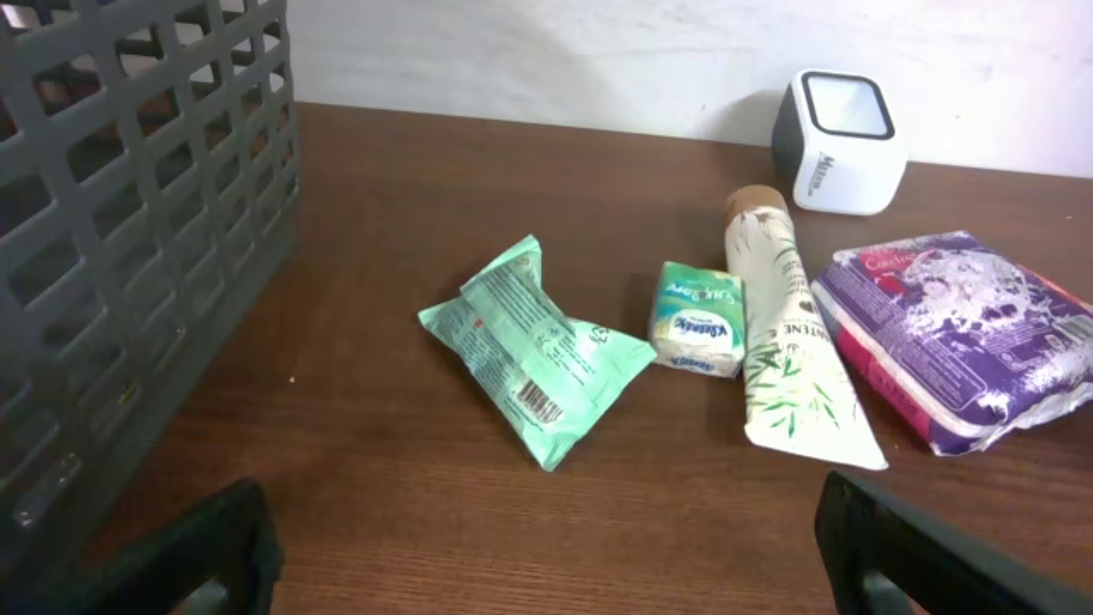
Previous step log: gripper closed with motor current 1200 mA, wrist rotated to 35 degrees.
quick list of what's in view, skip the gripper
grey basket, mint packet, Kleenex pack, white tube, purple pack, white-and-grey cube device
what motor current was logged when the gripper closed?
The logged motor current was 1200 mA.
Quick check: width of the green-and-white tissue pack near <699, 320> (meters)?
About 0.053 metres, judging by the image.
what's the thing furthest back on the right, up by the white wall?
small white and grey cube-shaped device
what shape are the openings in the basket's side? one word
Rectangular
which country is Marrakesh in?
Morocco
